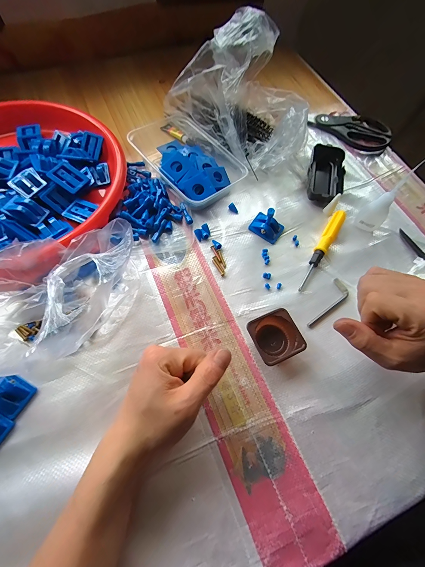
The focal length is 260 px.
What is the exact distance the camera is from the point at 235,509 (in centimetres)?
24.8

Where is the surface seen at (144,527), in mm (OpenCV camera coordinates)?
(-60, 215, 230)

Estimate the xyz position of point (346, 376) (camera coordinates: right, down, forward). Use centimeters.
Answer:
(15.6, 10.8, 30.4)

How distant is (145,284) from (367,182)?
41.0cm

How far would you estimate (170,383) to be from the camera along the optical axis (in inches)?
8.57

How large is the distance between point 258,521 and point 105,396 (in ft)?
0.628

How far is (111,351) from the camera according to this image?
301 mm

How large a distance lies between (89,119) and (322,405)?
524mm

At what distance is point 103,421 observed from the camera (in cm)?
27.0

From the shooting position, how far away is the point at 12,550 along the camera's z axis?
0.224m

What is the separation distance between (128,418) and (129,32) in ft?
2.462

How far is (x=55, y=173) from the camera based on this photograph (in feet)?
1.201

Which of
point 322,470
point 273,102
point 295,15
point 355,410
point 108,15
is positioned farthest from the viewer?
point 295,15

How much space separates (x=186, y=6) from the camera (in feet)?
1.860

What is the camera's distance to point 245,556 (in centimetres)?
23.4

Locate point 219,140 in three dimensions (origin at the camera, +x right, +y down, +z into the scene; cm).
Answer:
(1.1, -23.2, 42.3)

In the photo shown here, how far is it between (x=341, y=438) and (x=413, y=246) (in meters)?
0.295

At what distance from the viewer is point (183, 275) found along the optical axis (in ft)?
1.143

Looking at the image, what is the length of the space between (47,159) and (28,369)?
304mm

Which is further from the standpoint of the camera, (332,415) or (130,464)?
(332,415)

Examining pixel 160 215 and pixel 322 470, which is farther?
pixel 160 215

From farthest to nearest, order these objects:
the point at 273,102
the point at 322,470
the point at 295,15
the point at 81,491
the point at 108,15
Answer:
the point at 295,15 → the point at 108,15 → the point at 273,102 → the point at 322,470 → the point at 81,491

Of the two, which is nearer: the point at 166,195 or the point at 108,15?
the point at 166,195
